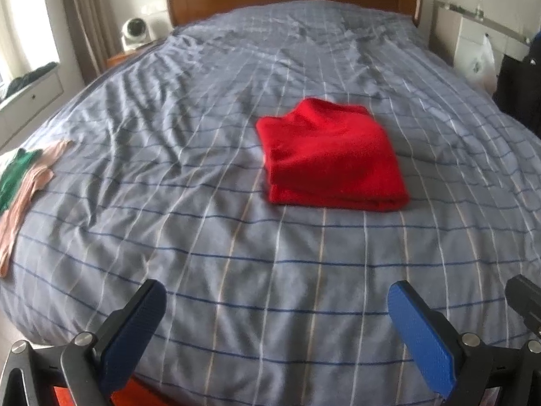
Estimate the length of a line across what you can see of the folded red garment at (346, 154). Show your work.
True size ≈ 18.0 cm
Opposite edges: (261, 149), (397, 158)
Size in the image = √((397 − 261)² + (158 − 149)²) = 136 px
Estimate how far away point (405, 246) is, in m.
0.273
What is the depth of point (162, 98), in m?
0.588
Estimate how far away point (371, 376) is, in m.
0.204
